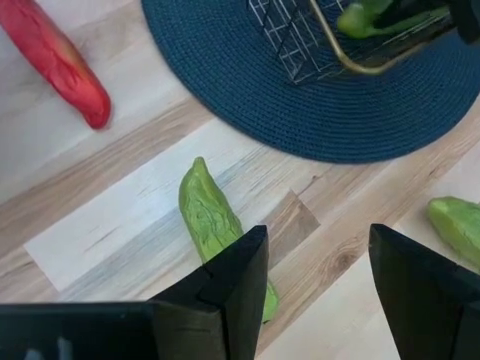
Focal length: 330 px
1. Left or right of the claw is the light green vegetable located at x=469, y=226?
right
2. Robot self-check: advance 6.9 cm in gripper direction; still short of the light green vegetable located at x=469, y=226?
yes
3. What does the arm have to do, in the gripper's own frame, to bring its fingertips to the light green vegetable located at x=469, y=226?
right 14.2 cm, down 7.2 cm, forward 14.8 cm
